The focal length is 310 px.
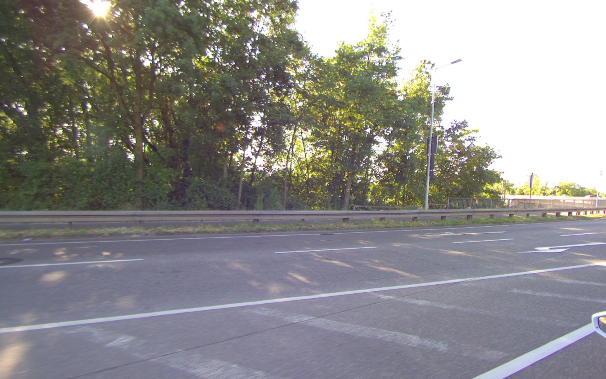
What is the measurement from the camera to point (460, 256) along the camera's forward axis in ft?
24.6

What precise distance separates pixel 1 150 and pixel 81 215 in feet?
20.4

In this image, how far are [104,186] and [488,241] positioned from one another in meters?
14.7

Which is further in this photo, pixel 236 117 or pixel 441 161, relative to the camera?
pixel 441 161

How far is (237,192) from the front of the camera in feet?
51.0

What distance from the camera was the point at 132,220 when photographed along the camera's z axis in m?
12.4

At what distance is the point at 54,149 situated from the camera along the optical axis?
46.0 feet

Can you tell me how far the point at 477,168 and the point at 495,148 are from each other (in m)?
1.71

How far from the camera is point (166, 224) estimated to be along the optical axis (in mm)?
10794

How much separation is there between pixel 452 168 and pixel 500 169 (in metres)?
7.81

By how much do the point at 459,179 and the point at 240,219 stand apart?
56.4 feet

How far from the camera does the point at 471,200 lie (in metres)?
22.7

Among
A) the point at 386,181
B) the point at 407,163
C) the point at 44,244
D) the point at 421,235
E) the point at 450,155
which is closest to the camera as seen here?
the point at 44,244

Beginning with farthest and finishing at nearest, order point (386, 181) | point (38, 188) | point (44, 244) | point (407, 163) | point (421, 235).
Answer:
point (386, 181), point (407, 163), point (38, 188), point (421, 235), point (44, 244)

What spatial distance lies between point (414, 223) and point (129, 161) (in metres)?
12.8

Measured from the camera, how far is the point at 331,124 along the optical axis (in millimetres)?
17894

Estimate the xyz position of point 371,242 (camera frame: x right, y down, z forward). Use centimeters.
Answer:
(213, 159, 974)

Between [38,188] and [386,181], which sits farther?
[386,181]

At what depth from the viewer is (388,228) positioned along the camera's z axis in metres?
13.5

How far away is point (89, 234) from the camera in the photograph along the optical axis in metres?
9.45

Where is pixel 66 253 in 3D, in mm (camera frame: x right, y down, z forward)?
(-5500, 1428, 7275)

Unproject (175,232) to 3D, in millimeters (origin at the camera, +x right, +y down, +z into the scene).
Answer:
(-4198, 1376, 10271)

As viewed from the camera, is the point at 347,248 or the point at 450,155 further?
the point at 450,155
